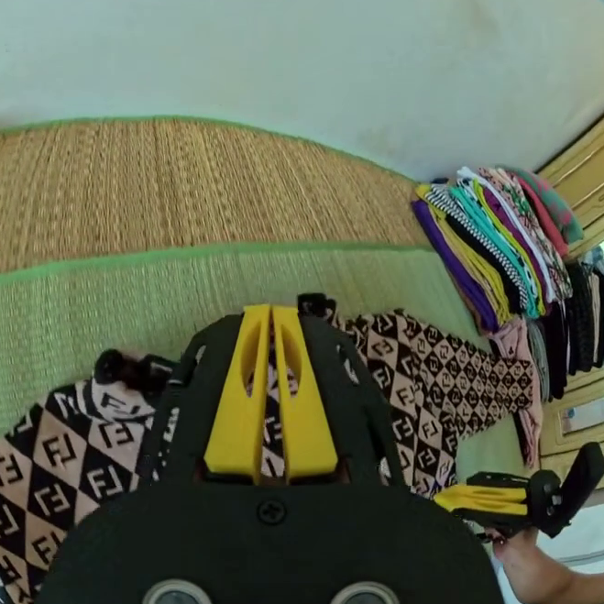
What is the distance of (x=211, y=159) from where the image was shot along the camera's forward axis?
34.8 centimetres

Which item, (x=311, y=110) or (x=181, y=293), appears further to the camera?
(x=311, y=110)

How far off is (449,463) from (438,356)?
193 millimetres

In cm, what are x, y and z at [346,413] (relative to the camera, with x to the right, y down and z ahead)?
(1.4, 3.4, 7.4)

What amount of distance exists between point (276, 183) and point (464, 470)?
0.627m

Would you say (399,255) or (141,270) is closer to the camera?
(141,270)

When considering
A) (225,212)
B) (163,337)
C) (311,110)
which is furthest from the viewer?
(311,110)

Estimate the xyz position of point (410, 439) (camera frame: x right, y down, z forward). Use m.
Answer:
(0.158, 0.190, 0.320)

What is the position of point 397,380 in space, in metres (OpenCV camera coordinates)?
(0.139, 0.111, 0.350)

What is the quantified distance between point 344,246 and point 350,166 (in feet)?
0.935

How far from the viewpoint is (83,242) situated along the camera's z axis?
8.20 inches

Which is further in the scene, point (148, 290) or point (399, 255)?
point (399, 255)

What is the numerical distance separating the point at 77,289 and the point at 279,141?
1.466 ft

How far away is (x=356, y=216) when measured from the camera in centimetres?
48.9

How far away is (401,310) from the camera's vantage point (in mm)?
411

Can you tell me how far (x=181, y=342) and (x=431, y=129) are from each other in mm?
839

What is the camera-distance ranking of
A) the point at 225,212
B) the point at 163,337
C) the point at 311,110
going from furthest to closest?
the point at 311,110 > the point at 225,212 > the point at 163,337

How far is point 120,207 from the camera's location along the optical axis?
0.246m

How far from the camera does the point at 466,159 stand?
800mm

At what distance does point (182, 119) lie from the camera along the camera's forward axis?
0.352 metres

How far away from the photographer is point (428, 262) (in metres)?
0.587

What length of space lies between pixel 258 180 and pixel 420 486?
1.724ft

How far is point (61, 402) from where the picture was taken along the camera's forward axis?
5.52 inches
